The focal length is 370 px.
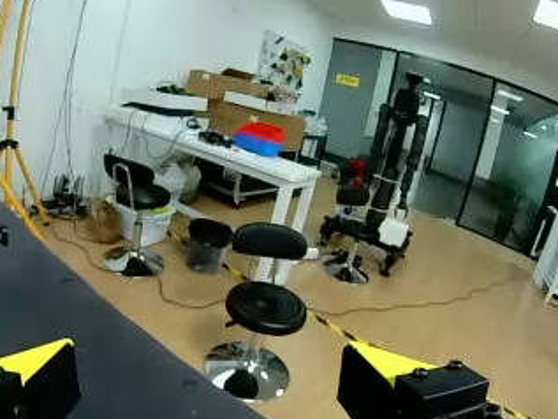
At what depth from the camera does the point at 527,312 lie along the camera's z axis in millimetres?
2520

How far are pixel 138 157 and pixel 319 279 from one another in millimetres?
1481

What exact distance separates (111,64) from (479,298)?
3.282m

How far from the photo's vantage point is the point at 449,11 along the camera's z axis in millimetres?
3109

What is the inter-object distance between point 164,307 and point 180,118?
1145 mm

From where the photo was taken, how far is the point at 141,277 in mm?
1855

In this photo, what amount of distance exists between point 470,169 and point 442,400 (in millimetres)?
4922

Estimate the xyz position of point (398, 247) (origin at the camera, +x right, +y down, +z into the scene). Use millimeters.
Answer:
(908, 271, 2688)

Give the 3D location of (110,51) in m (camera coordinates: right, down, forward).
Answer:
(-1.157, -1.152, 2.280)

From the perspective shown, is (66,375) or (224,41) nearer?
(66,375)

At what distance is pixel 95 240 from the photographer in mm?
2090

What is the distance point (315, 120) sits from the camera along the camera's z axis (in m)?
4.012

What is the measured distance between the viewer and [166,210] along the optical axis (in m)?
2.136

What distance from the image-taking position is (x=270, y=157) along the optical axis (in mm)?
2004

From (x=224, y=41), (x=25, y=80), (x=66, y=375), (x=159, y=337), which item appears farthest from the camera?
(x=224, y=41)

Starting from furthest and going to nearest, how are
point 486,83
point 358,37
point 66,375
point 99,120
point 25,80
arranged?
point 358,37 → point 486,83 → point 99,120 → point 25,80 → point 66,375

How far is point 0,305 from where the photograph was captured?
1.332ft

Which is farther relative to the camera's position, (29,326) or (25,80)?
(25,80)

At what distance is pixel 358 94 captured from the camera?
4.893 meters

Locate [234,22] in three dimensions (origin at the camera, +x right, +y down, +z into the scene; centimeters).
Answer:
(-35.9, -180.3, 322.7)

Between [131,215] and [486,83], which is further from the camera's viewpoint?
[486,83]

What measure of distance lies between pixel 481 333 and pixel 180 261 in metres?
2.003

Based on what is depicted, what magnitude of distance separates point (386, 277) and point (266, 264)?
1158mm
